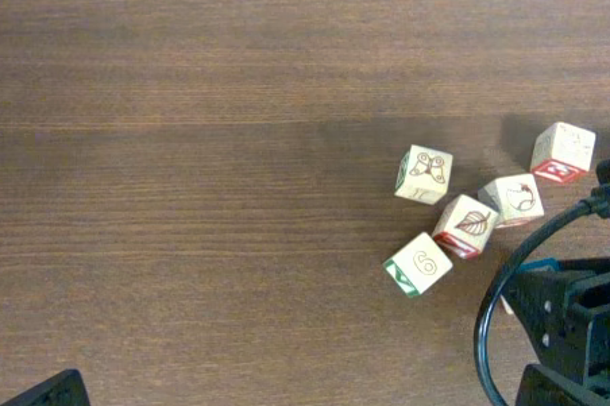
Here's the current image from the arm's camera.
**Question:** Along the direction of approach, how far does the red-faced cube at (564, 142) lie ahead of the tips?
**Answer:** 244 millimeters

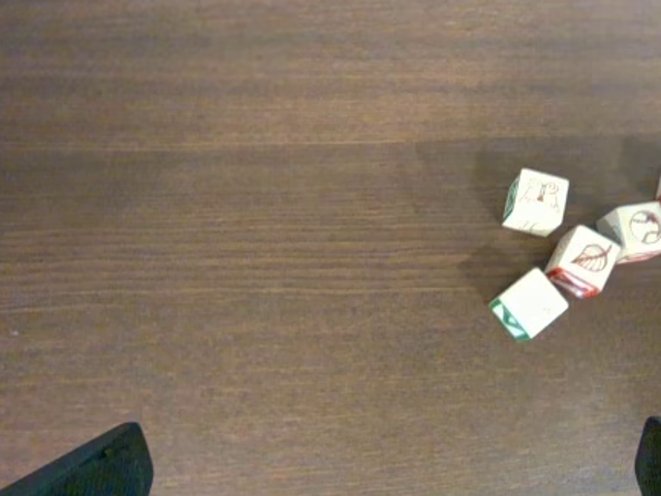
**Question:** Along the direction of approach, how far does the red-faced cube at (585, 256) lie ahead of the tips?
**Answer:** 200 millimeters

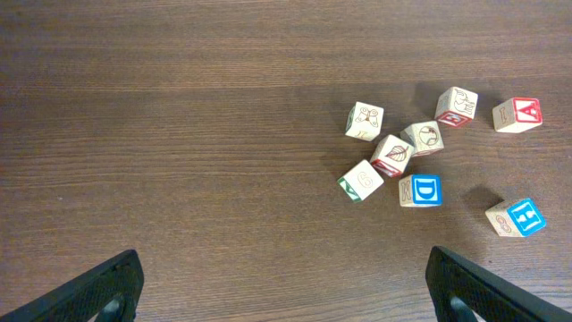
**Question:** Along the direction of approach, how far does the red-faced cube at (458, 99) lie ahead of the tips?
**Answer:** 243 millimeters

